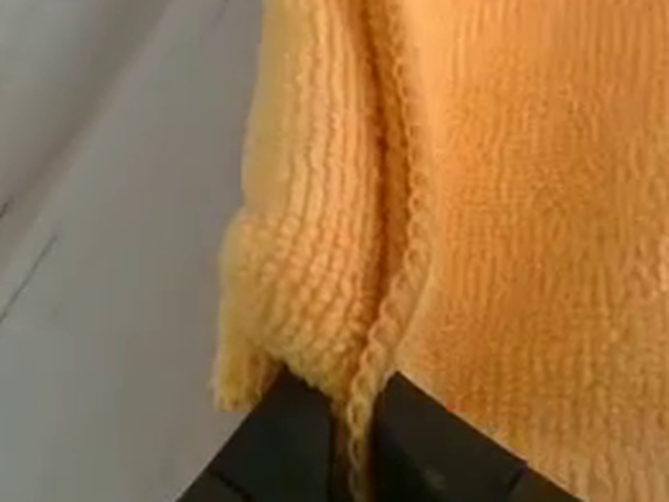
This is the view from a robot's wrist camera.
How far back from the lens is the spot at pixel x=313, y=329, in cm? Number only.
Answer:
9.6
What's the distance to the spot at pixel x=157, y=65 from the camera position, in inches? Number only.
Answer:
6.6
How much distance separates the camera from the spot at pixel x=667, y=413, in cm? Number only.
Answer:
11.1
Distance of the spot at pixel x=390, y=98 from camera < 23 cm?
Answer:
yes
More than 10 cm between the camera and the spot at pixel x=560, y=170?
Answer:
yes
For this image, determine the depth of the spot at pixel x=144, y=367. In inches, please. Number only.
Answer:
5.7
